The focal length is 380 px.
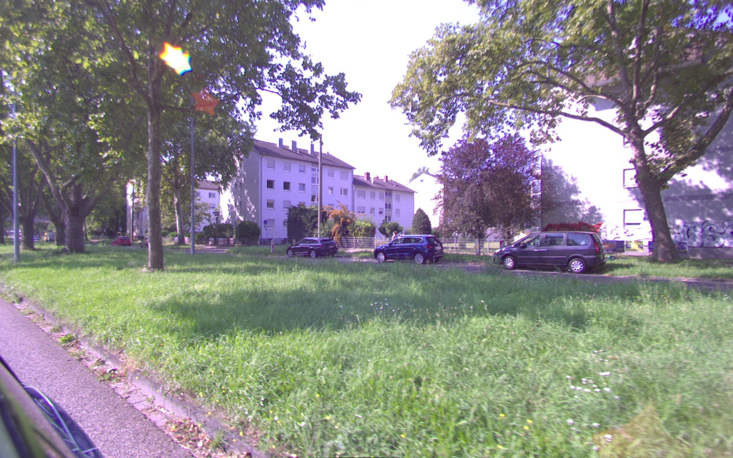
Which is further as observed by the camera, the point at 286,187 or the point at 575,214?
the point at 286,187

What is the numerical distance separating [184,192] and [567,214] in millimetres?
49277

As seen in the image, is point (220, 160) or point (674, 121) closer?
point (674, 121)

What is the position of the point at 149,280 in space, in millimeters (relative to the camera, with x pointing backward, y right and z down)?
(-7869, -4368, 1059)

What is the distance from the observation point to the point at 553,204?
27939mm

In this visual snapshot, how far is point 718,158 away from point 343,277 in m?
27.0

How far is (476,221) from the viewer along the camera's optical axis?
28458 mm

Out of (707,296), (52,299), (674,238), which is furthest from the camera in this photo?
(674,238)

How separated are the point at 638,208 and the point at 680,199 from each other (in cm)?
221

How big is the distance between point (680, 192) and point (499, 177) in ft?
35.7

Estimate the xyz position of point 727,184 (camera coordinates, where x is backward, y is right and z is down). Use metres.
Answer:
(-22.69, 21.85, -2.49)

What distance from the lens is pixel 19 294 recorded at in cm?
844

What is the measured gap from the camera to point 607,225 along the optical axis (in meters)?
27.0

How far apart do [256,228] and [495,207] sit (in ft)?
103

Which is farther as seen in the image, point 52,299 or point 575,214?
point 575,214

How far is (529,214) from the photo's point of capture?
27.3 m

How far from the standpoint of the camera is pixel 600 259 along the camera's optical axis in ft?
50.9

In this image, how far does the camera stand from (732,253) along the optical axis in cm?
2255

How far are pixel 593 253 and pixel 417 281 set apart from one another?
11545 millimetres

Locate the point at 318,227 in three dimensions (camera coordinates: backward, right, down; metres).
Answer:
(-37.43, -4.12, -0.02)

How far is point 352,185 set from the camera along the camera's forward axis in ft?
216

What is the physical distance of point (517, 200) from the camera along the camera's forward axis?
97.5ft

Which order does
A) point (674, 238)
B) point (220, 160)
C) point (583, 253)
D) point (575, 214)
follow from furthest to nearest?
point (220, 160) → point (575, 214) → point (674, 238) → point (583, 253)
